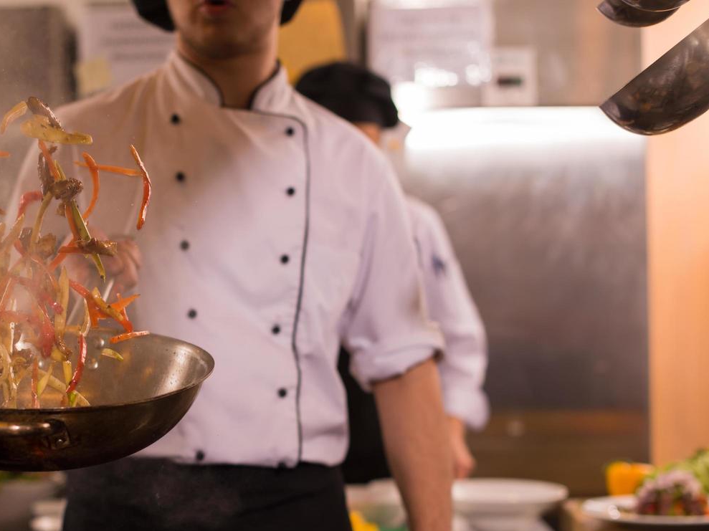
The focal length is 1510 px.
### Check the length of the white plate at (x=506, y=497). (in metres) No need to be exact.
0.2

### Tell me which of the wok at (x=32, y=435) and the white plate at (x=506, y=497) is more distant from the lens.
white plate

